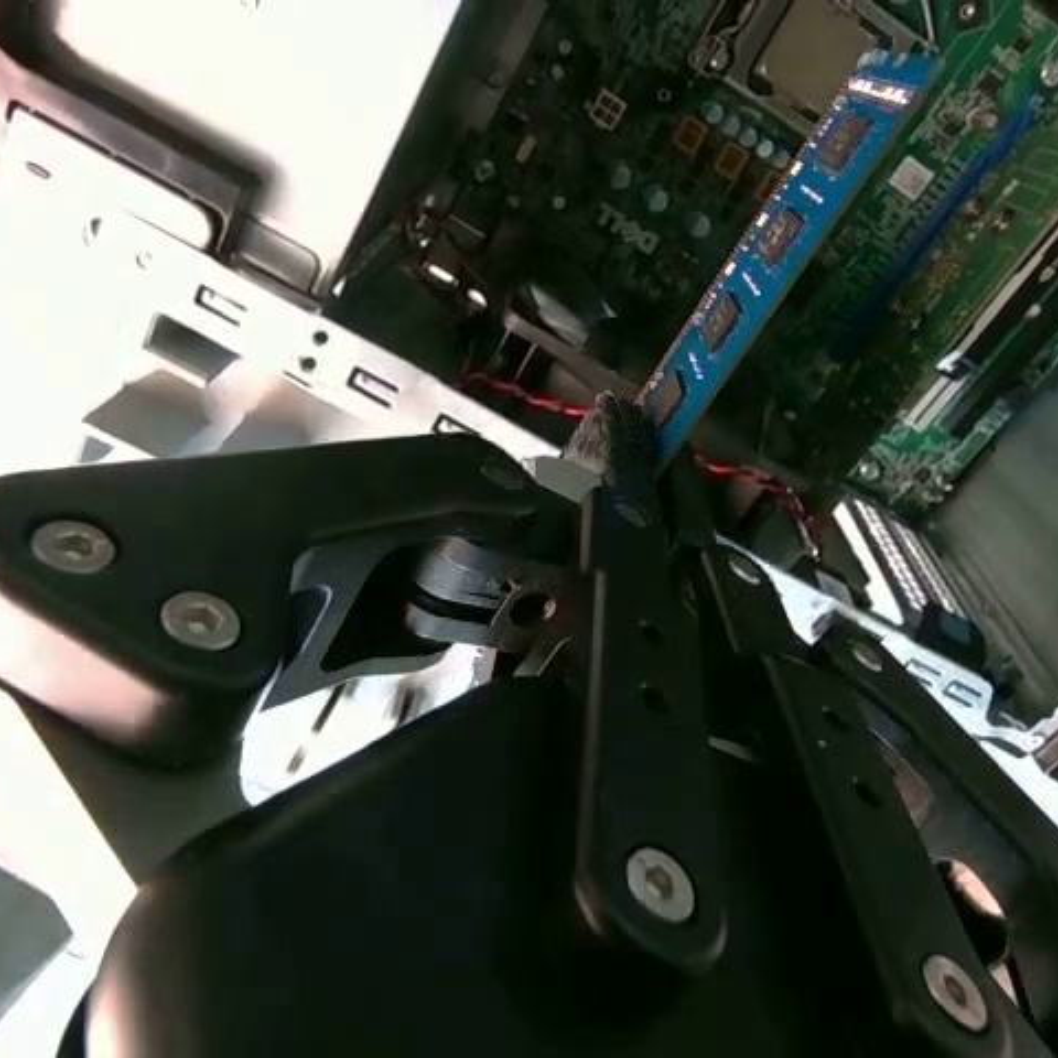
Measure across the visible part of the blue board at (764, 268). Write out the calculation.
Actual size ≈ 7.2 cm
Opposite edges: (656, 431), (907, 55)
Size in the image = sqrt((907 - 656)^2 + (431 - 55)^2) = 452 px
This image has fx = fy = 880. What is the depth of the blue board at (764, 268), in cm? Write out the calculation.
Distance = focal length * actual size / size in the image = 880 * 7.2 / 452 = 14.0 cm
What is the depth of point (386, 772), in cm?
7.3
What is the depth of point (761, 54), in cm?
29.8
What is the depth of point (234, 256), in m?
0.20
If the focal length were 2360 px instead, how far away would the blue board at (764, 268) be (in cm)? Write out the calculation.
Distance = focal length * actual size / size in the image = 2360 * 7.2 / 452 = 37.6 cm
